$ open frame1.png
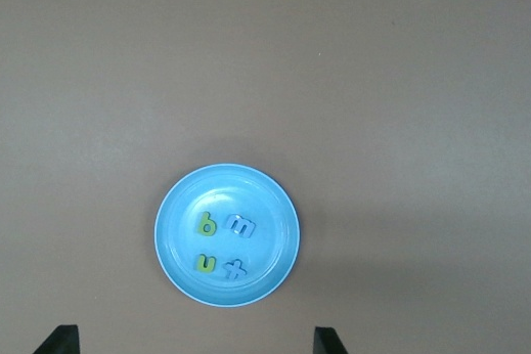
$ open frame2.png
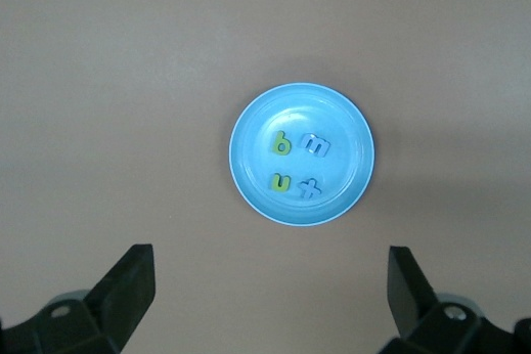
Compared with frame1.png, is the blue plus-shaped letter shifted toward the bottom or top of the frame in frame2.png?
top

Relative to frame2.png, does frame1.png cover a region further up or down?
up

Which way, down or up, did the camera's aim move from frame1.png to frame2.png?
down

